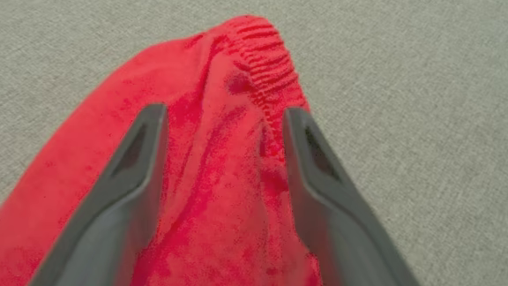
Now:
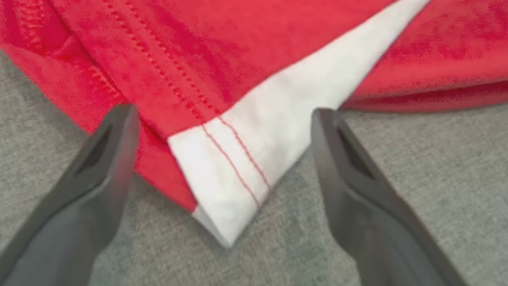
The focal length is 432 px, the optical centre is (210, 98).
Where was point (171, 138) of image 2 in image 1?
out of view
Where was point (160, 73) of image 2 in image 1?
out of view
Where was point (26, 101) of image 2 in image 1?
out of view
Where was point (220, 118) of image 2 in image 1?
out of view
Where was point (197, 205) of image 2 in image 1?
out of view
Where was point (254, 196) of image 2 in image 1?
out of view
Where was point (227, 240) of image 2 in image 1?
out of view
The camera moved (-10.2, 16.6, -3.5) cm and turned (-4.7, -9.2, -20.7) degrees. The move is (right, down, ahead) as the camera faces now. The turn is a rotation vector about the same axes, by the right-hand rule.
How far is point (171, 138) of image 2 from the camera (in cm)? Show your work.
Same point in image 1: out of view, so can't triangulate
Depth ~ 11.0 cm
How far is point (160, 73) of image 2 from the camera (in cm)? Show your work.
Same point in image 1: out of view, so can't triangulate
Depth ~ 11.7 cm
